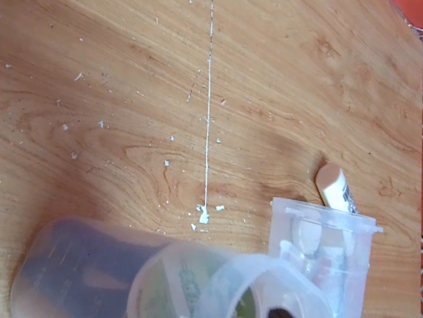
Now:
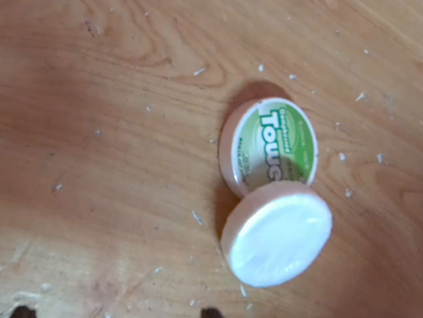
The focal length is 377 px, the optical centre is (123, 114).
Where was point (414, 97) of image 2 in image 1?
[129, 73]
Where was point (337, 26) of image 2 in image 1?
[50, 20]
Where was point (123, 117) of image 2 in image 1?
out of view
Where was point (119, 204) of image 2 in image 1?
out of view
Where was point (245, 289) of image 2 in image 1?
out of view
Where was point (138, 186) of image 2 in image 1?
out of view
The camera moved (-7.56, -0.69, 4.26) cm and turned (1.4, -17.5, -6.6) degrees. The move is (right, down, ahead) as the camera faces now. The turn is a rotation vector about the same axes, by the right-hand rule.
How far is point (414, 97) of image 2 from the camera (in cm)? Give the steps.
Match in image 1: (129, 73)
Lens distortion: small
With the camera's turn undone = (129, 73) rotated by (-1.4, 17.5, 6.6) degrees = (253, 88)
Disparity in x = 253 - 414 = -161 px
Pixels from centre = 253 - 123 = 130 px
Depth = (focal length * move right - pixels from centre * move ahead) / disparity = (377 * (-7.56) - 130 * 4.26) / (-161) = (-2850.12 - 553.8) / (-161) = -3403.92 / (-161) = 21.1 cm
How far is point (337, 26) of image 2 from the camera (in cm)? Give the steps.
Match in image 1: (50, 20)
Lens distortion: small, but non-square pixels can throw off triangulation
Estimated depth ≈ 19.0 cm
